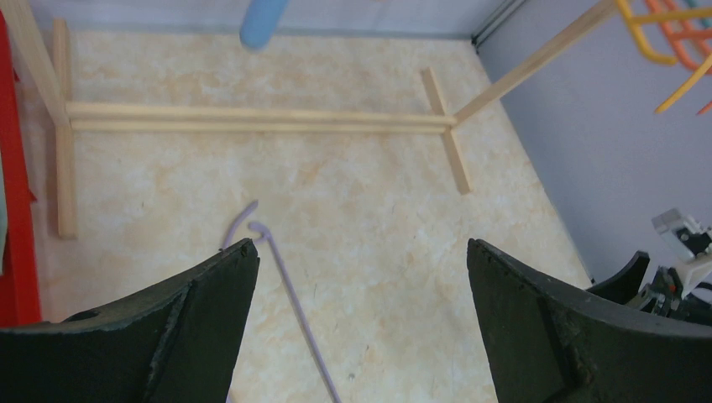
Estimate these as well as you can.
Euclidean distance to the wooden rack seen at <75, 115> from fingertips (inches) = 16.8
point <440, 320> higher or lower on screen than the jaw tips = lower
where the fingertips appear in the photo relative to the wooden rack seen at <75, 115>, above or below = below
